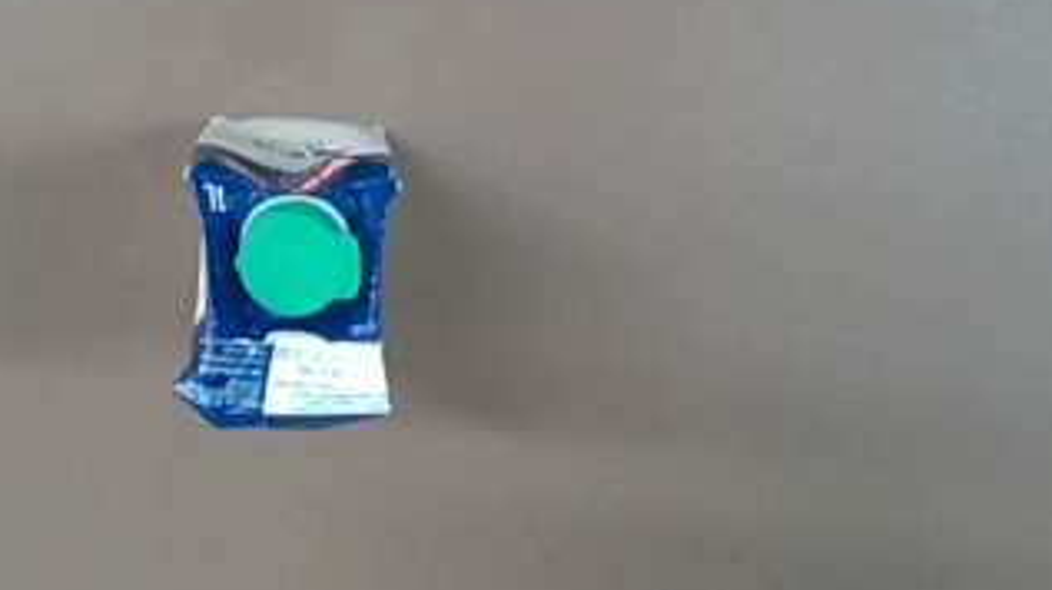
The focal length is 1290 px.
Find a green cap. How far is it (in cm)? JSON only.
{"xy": [297, 263], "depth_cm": 35.6}
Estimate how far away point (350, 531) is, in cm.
57.2
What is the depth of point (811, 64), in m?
0.56
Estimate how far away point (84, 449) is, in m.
0.57
